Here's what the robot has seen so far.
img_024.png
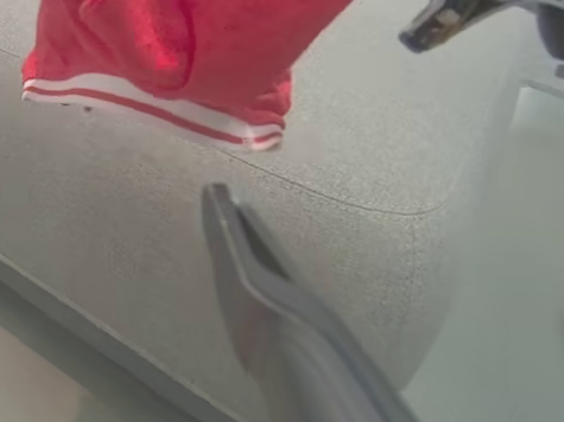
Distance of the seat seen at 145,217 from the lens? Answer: It's 462 millimeters away.
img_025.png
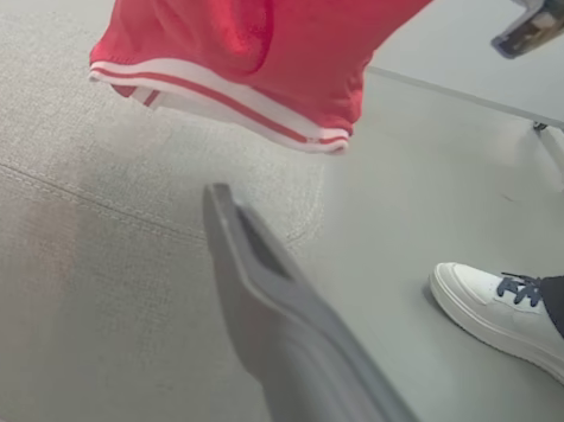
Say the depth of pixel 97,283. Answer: Close to 353 millimeters.
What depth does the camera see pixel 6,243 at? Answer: Approximately 348 millimeters.
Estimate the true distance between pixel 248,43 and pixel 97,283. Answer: About 222 millimeters, straight-line.
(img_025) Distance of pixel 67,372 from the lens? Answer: Looks like 382 millimeters.
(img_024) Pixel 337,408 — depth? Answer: The camera is 71 millimeters from pixel 337,408.
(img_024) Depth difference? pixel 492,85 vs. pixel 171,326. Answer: Roughly 148 millimeters.
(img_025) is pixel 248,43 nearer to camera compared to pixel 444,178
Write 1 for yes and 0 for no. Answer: 1
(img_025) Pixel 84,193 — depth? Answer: Estimated at 351 millimeters.
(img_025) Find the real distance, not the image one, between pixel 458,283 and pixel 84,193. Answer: Roughly 682 millimeters.
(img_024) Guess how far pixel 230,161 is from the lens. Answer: Approximately 439 millimeters.
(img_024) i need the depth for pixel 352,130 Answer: The depth is 473 millimeters.
